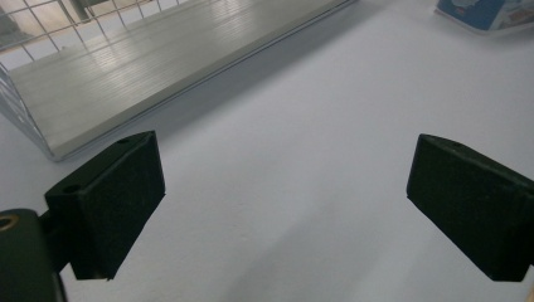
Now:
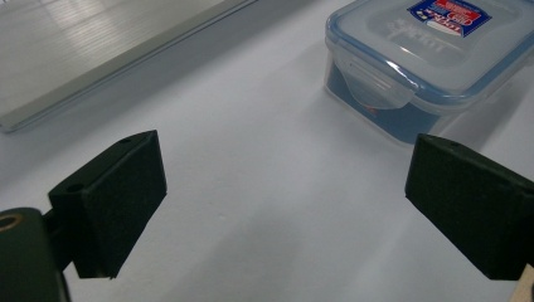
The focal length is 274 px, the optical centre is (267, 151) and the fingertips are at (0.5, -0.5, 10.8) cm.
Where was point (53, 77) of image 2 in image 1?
[98, 113]
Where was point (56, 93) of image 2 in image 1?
[100, 127]
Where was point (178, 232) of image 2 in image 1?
[204, 251]
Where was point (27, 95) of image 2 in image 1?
[76, 129]
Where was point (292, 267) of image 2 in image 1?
[309, 284]
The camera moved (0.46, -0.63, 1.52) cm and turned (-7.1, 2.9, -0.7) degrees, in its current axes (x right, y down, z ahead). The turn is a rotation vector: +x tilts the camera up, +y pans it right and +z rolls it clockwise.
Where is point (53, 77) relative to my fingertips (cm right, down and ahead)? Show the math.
Match in image 1: (98, 113)
Lens distortion: small
With the camera's turn undone = (98, 113) rotated by (7.1, -2.9, 0.7) degrees = (74, 73)
Shift in x = 74 - 53 = 21 px
Pixels from centre = 74 - 267 = -193 px
Depth = (focal length × move right - pixels from centre × move ahead) / shift = (274 × 0.46 - (-193) × 1.52) / 21 = (126.04 - (-293.36)) / 21 = 419.4 / 21 = 20.0 cm
Right of the camera ≈ -15.8 cm
Down from the camera ≈ -5.5 cm
From the fingertips = (right, down, depth) - fingertips = (-15.8, -5.5, 20.0) - (0.5, -0.5, 10.8) = (-16.3, -5.0, 9.2) cm
Between the fingers? no
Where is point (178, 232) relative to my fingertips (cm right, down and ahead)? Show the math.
Match in image 1: (204, 251)
Lens distortion: small
With the camera's turn undone = (204, 251) rotated by (7.1, -2.9, 0.7) degrees = (191, 214)
Shift in y = 214 - 232 = -18 px
Pixels from centre = 214 - 151 = 63 px
Depth = (focal length × move down - pixels from centre × move ahead) / shift = (274 × (-0.63) - 63 × 1.52) / (-18) = (-172.62 - 95.76) / (-18) = -268.38 / (-18) = 14.9 cm
Right of the camera = (x - centre x) × depth / focal length = (178 - 267) × 14.9 / 274 = -4.8 cm
Down from the camera = (y - centre y) × depth / focal length = (232 - 151) × 14.9 / 274 = 4.4 cm
From the fingertips = (right, down, depth) - fingertips = (-4.8, 4.4, 14.9) - (0.5, -0.5, 10.8) = (-5.3, 4.9, 4.1) cm
Between the fingers? no
